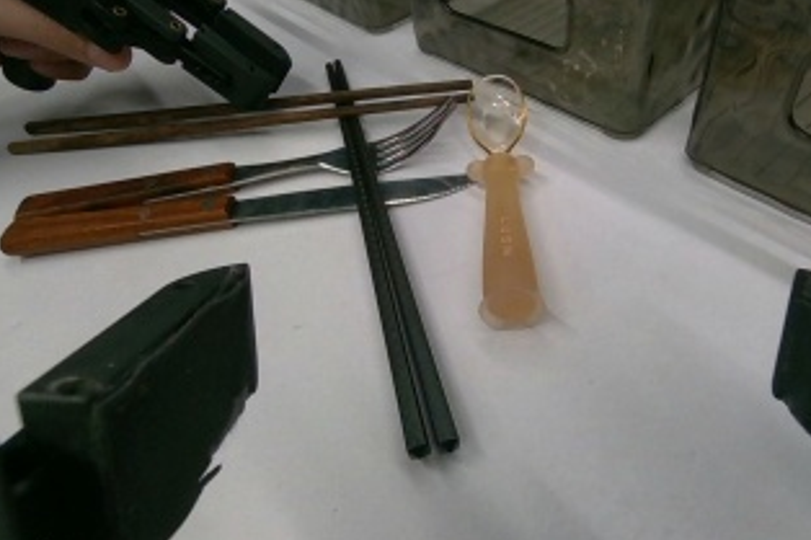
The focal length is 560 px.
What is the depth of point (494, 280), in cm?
18.4
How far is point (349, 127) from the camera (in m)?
0.268
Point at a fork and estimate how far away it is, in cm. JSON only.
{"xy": [223, 176], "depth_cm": 24.7}
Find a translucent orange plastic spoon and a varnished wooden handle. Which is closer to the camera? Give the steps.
Translucent orange plastic spoon: pixel (512, 306), depth: about 18.1 cm
Varnished wooden handle: pixel (76, 231), depth: about 23.4 cm
Depths: 18.1 < 23.4
Closer: translucent orange plastic spoon
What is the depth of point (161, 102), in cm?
32.2
